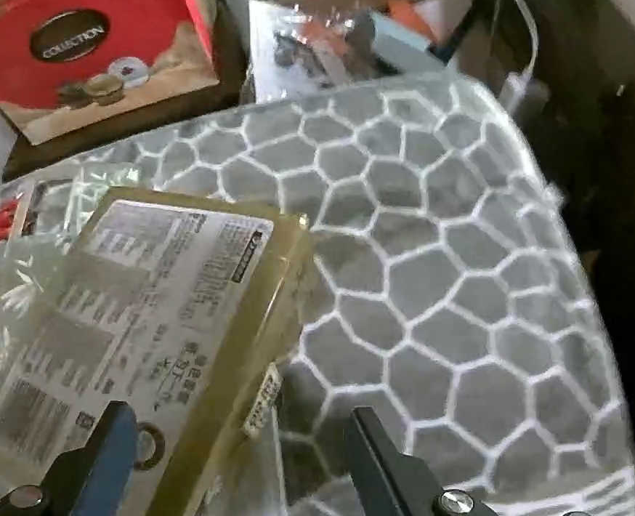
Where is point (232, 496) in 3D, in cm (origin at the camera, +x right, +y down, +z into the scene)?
(-3.1, 9.3, 15.5)

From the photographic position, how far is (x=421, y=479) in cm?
8.3

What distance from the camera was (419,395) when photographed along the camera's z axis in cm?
17.2

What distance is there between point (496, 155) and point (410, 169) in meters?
0.052

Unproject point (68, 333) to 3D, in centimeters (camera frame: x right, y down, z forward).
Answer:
(-9.0, 2.7, 14.4)

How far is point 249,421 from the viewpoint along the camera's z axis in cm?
14.4

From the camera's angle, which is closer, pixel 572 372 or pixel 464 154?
pixel 572 372

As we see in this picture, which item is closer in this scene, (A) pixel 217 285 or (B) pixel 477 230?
(A) pixel 217 285

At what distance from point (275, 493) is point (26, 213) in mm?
207

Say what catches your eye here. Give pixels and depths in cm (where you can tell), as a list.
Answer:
- clear bag (33, 278)
- flat gold package (163, 336): 14.1 cm
- blanket (432, 285): 19.7 cm

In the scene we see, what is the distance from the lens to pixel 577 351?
0.563 ft

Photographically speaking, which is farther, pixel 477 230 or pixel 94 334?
pixel 477 230

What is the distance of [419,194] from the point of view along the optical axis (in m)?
0.224

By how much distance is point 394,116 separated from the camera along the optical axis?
25.5 cm

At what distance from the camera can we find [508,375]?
0.562ft

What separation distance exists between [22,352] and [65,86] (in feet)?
1.746

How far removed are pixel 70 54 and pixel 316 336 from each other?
0.533m

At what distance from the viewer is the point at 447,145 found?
0.787 feet
